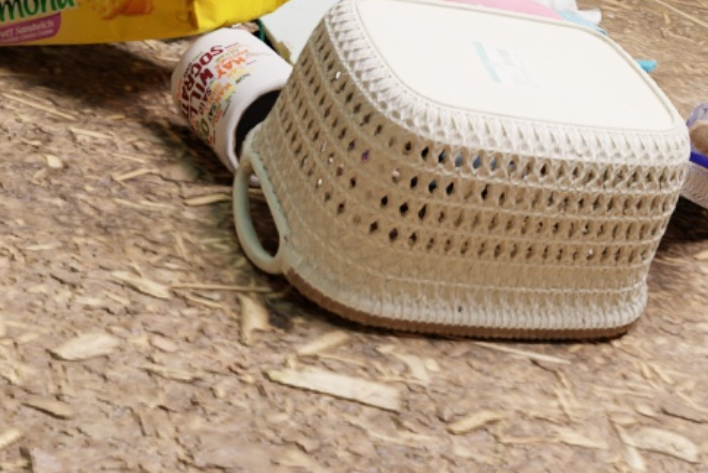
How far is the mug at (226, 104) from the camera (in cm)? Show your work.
Edge pixels: (256, 36), (197, 137)
True size ≈ 7.6 cm
Size in the image = sqrt((256 - 197)^2 + (137 - 36)^2) = 117 px
Focal length ≈ 1340 px
Depth = focal length * true size / size in the image = 1340 * 7.6 / 117 = 87.0 cm
